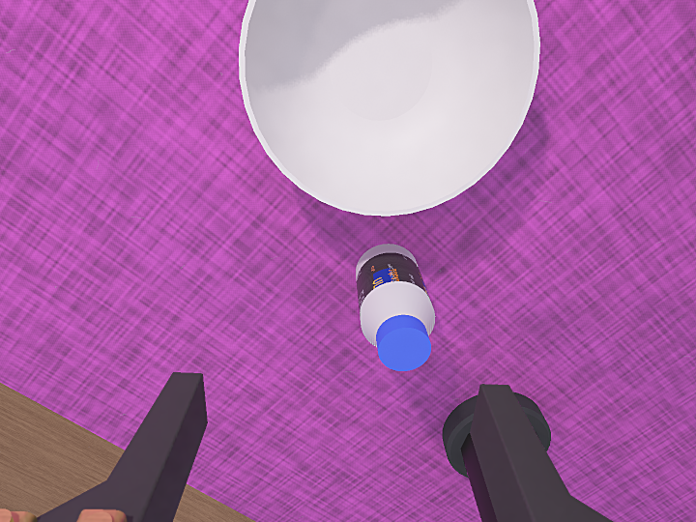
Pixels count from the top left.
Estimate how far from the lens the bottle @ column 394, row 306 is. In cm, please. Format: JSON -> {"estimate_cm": 27.9}
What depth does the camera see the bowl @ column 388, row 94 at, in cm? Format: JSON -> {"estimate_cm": 29.6}
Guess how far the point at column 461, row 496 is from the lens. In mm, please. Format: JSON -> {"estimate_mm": 465}
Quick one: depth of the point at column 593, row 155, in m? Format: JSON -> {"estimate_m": 0.321}
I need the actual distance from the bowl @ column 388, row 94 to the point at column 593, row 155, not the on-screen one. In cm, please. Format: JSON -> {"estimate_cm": 14.5}
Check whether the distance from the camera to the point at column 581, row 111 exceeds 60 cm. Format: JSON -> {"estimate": false}
